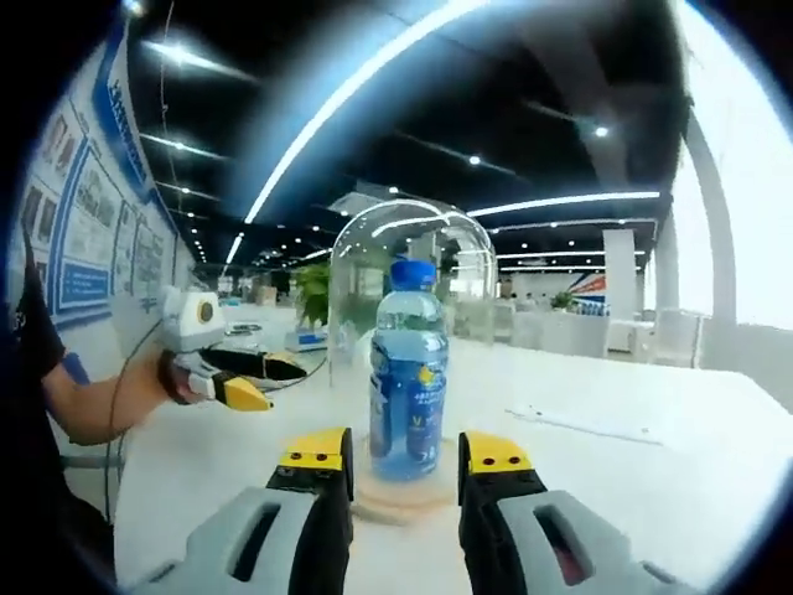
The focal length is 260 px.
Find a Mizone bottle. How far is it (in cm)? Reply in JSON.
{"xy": [409, 378], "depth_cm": 20.6}
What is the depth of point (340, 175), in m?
3.361
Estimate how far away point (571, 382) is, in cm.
55.5
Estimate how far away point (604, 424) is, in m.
0.312
